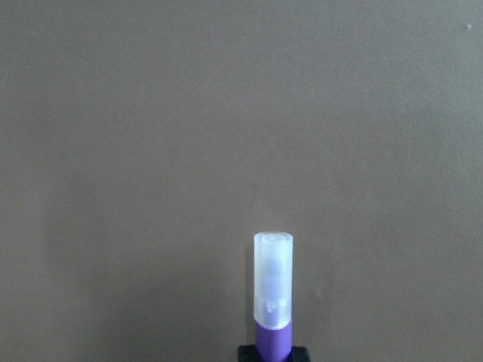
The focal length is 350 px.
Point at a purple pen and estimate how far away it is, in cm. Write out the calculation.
Pixel: (274, 246)
Edge pixels: (254, 296), (291, 296)
Apparent size = 291 - 254 = 37 px
True size ≈ 1.6 cm
Depth = focal length · true size / apparent size = 350 · 1.6 / 37 = 15.1 cm
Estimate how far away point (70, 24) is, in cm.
14.1
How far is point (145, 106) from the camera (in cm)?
14.6
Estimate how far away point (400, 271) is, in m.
0.16
